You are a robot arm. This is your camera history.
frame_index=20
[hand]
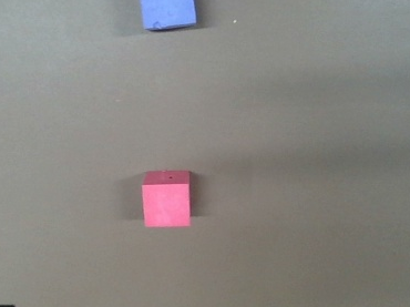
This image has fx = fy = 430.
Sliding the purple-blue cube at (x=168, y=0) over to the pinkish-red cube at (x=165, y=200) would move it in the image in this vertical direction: down.
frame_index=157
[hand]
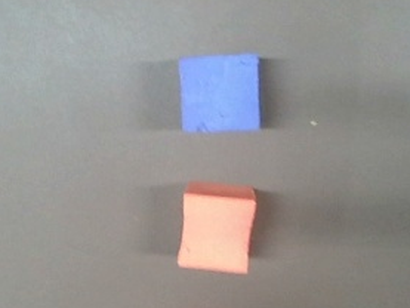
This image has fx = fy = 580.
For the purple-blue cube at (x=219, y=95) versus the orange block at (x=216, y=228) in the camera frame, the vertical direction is up.
